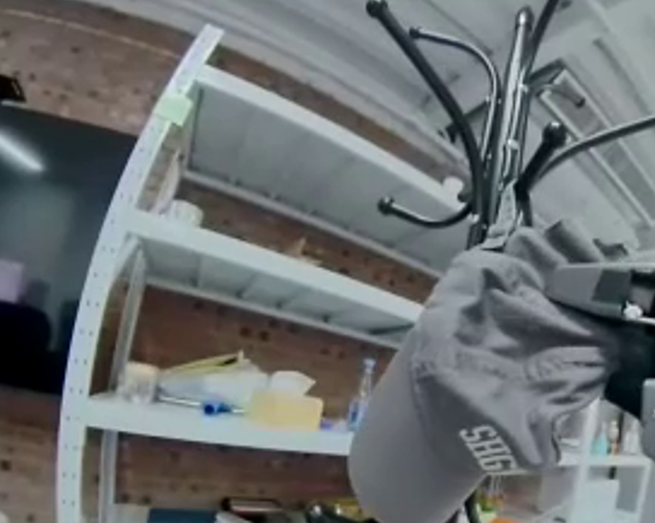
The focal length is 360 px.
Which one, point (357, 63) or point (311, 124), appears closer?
point (311, 124)

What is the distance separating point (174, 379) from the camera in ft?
3.39

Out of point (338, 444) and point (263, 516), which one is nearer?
point (338, 444)

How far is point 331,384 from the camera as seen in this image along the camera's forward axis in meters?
1.59

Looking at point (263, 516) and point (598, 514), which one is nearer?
point (263, 516)

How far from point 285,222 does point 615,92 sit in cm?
177.6

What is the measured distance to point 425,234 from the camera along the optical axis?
1.54 m

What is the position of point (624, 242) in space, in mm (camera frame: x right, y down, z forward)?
(2046, -288, 2103)

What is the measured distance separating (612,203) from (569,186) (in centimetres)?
34.1

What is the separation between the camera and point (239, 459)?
137.7cm

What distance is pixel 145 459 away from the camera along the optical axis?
1.26m

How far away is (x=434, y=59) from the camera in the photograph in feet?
6.29

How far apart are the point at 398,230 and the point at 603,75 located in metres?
1.33

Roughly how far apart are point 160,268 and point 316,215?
680 mm

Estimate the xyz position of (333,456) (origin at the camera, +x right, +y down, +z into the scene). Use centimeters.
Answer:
(-1.4, 85.5, 150.2)

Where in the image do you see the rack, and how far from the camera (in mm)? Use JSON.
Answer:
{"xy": [511, 92], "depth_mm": 414}

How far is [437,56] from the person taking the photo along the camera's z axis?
1897 millimetres

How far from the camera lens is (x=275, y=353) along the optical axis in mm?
1545

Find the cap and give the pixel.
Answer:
(492, 377)
